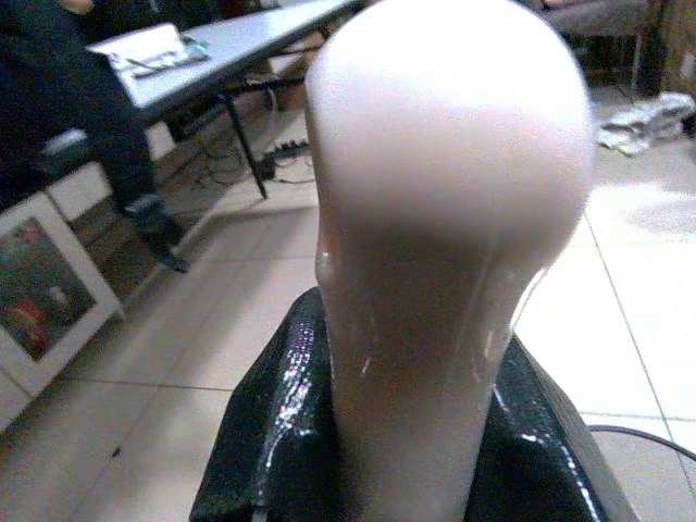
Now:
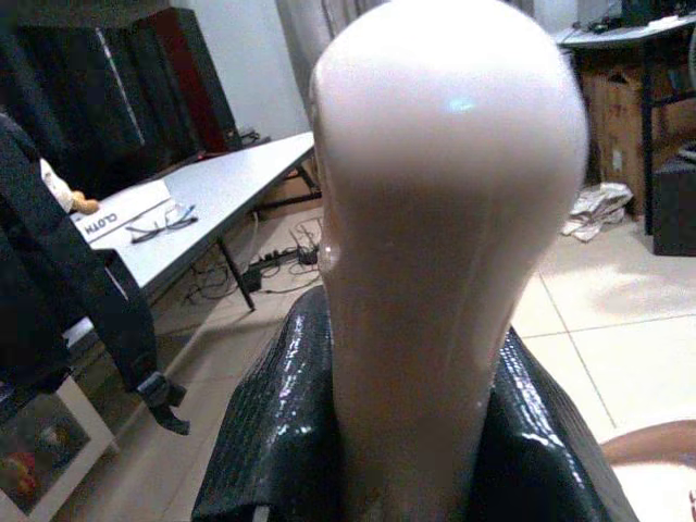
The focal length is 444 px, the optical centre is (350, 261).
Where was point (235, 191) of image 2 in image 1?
[255, 42]
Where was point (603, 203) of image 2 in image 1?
[659, 115]
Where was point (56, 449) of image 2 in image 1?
[63, 308]
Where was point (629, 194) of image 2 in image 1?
[692, 106]
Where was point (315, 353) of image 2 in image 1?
on the gripper
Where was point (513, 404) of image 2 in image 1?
on the gripper
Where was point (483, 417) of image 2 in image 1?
on the gripper
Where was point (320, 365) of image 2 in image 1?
on the gripper
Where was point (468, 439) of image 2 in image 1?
on the gripper
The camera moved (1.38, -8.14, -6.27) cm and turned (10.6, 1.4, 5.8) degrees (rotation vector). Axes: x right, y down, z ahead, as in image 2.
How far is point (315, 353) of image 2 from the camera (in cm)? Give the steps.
In image 1: it moves with the camera, so can't triangulate
Depth ≈ 6.3 cm
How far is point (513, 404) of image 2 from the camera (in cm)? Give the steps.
In image 1: it moves with the camera, so can't triangulate
Depth ≈ 5.6 cm
